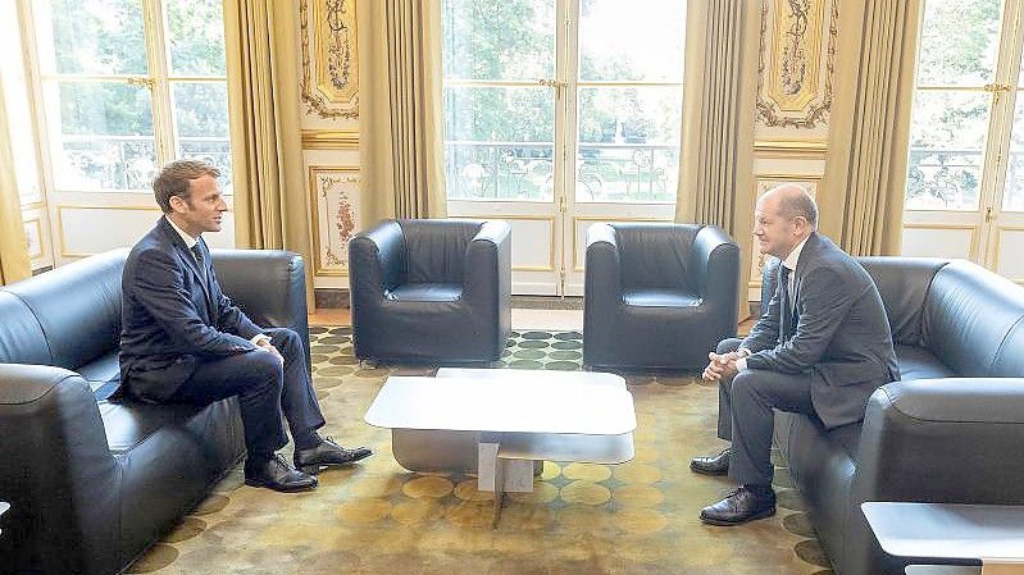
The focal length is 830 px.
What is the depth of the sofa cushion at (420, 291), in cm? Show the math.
Opposite edges: (388, 292), (462, 292)
True size ≈ 37.1 cm
Apparent size = 462 - 388 = 74 px
Distance = focal length · true size / apparent size = 830 · 37.1 / 74 = 416.1 cm
